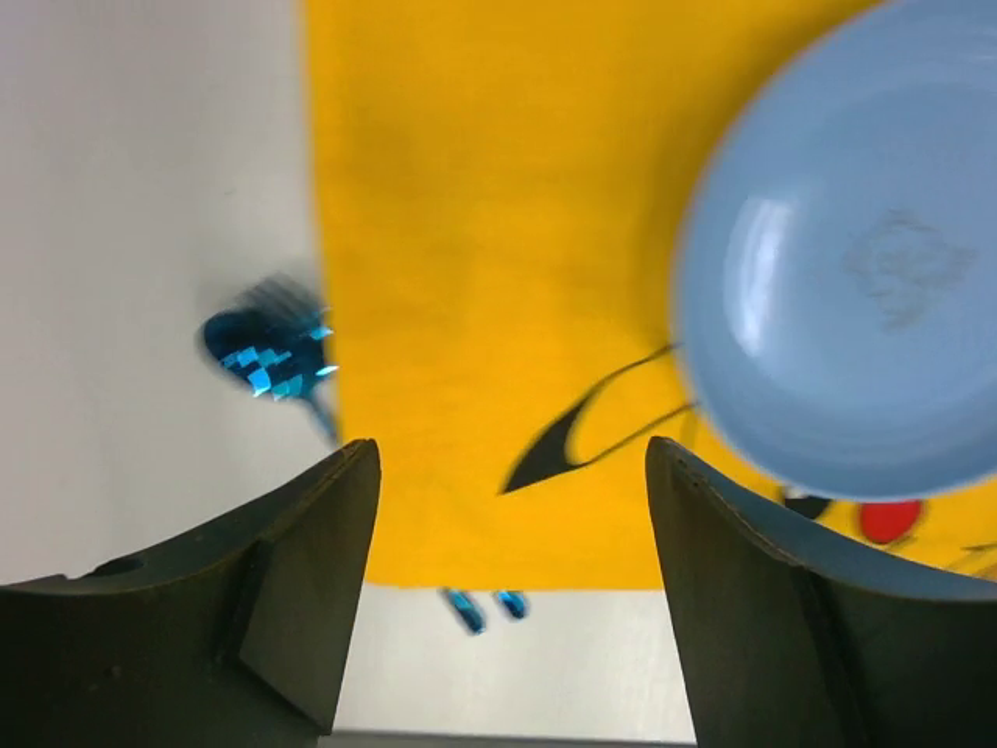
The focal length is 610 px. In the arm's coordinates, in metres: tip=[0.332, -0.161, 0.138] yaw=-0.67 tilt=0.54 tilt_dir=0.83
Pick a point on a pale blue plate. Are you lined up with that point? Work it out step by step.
Pale blue plate: pixel (835, 279)
Going straight down, the gripper lands at: (502, 327)
Offset right in the image ≈ 0.142 m
Offset up in the image ≈ 0.019 m
Image right, in the arm's axes = (cos(yaw), sin(yaw)) = (cos(-0.67), sin(-0.67)) = (0.784, -0.621)
Image up, in the arm's axes = (-sin(yaw), cos(yaw)) = (0.621, 0.784)
Move = offset right · image right + offset up · image up = 0.142 · (0.784, -0.621) + 0.019 · (0.621, 0.784) = (0.123, -0.073) m
New position = tip + move = (0.332, -0.161) + (0.123, -0.073) = (0.455, -0.234) m
Distance to move = √(0.123² + (-0.073)²) = 0.143 m
Lined up (within 0.02 m)? 0.143 ≥ 0.02, so no
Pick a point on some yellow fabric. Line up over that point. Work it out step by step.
Yellow fabric: pixel (514, 147)
Going straight down, the gripper lands at: (502, 327)
Offset right in the image ≈ 0.006 m
Offset up in the image ≈ 0.073 m
Image right, in the arm's axes = (cos(yaw), sin(yaw)) = (cos(-0.67), sin(-0.67)) = (0.784, -0.621)
Image up, in the arm's axes = (-sin(yaw), cos(yaw)) = (0.621, 0.784)
Move = offset right · image right + offset up · image up = 0.006 · (0.784, -0.621) + 0.073 · (0.621, 0.784) = (0.050, 0.054) m
New position = tip + move = (0.332, -0.161) + (0.050, 0.054) = (0.382, -0.107) m
Distance to move = √(0.050² + 0.054²) = 0.074 m
Lined up already (within 0.02 m)? 0.074 ≥ 0.02, so no
